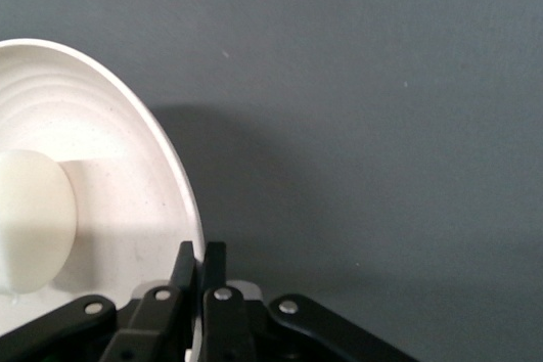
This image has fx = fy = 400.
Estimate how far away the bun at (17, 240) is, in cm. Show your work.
Physical size ≈ 5.8 cm
Endpoints: (3, 151), (26, 292)
Size in pixels = sqrt((26 - 3)^2 + (292 - 151)^2) = 143 px
Distance from the camera = focal length * physical size / size in pixels = 400 * 5.8 / 143 = 16.2 cm
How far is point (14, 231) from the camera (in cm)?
15.5
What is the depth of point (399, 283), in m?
0.23
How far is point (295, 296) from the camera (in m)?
0.12
